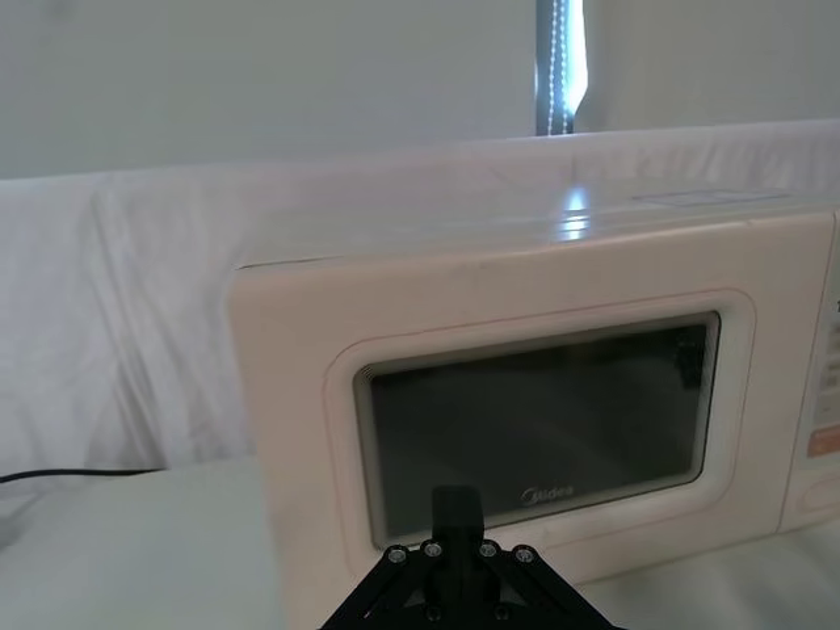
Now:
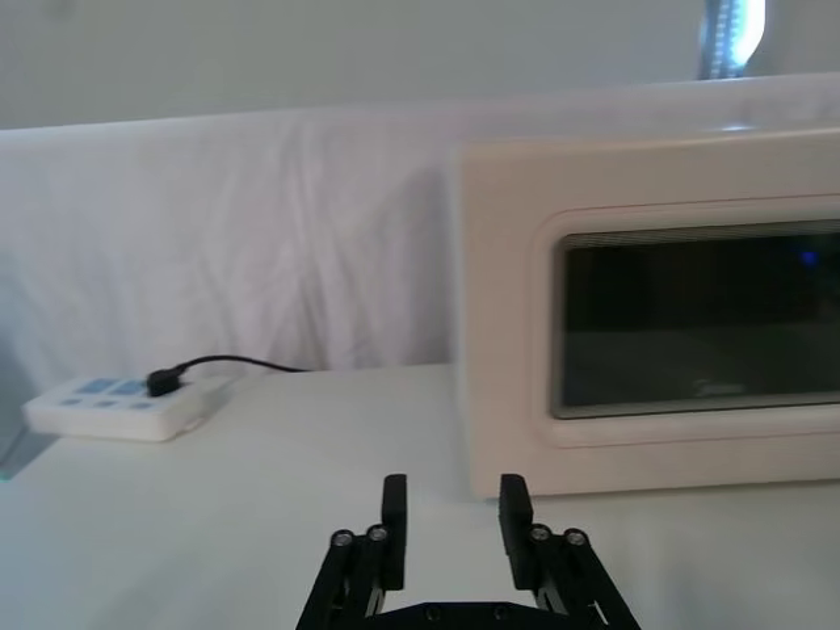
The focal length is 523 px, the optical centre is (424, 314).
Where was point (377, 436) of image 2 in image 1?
[203, 561]
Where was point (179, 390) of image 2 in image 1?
out of view
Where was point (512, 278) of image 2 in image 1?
[308, 417]
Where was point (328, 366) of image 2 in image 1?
[163, 461]
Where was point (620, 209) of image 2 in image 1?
[420, 333]
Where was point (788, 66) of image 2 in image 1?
[612, 116]
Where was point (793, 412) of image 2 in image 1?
[621, 505]
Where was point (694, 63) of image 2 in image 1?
[531, 113]
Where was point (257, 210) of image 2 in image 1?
[55, 292]
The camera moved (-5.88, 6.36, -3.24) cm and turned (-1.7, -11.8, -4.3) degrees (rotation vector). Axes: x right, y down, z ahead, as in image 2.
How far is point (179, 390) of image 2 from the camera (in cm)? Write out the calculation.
In image 1: out of view, so can't triangulate
Depth ≈ 53.3 cm
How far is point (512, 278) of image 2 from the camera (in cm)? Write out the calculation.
In image 1: (308, 417)
Lens distortion: small
Corrected for the turn = (308, 417) rotated by (1.7, 11.8, 4.3) degrees = (411, 394)
Disparity in y = 394 − 278 = 116 px
Pixels from centre = 394 − 314 = 80 px
Depth = (focal length × move down − pixels from centre × move ahead) / disparity = (523 × 6.36 − 80 × (-3.24)) / 116 = (3326.28 − (-259.2)) / 116 = 3585.48 / 116 = 30.9 cm
